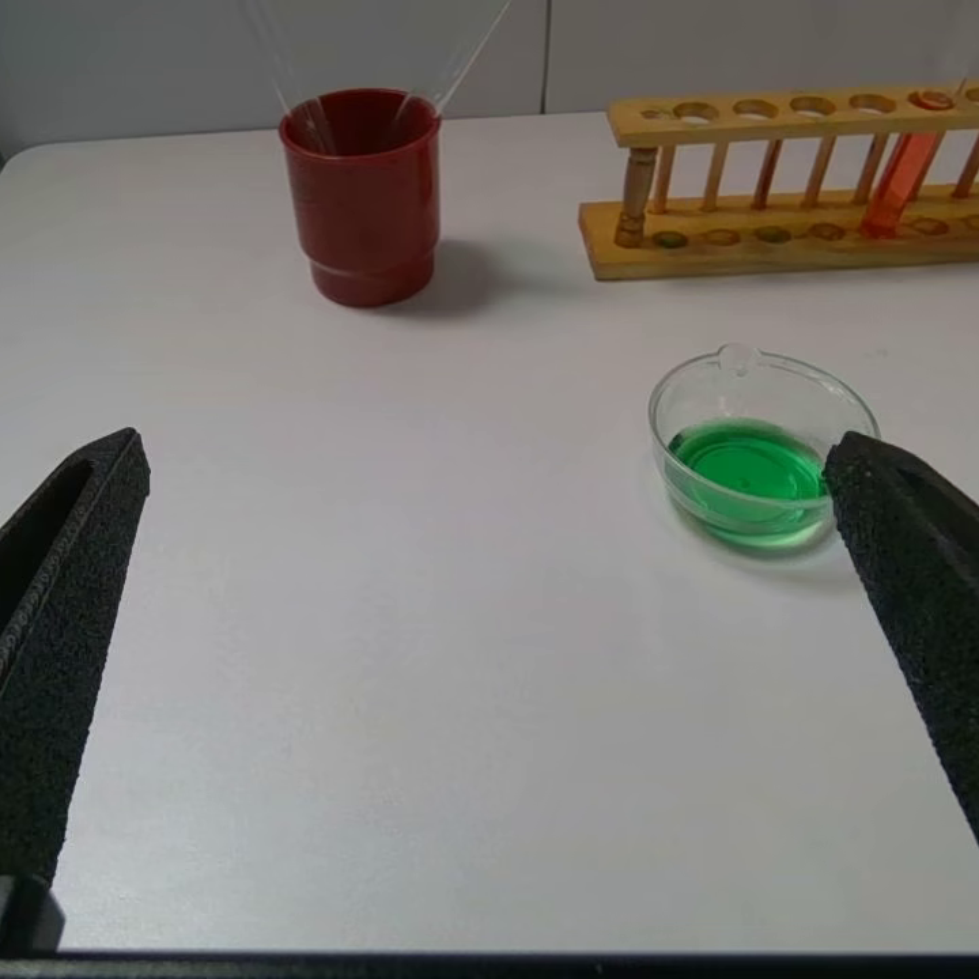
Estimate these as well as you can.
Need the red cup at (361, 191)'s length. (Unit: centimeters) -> Approx. 11.7 centimeters.
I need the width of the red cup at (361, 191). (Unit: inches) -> Approx. 2.9 inches.
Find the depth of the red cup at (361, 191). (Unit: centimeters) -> Approx. 42.8 centimeters.
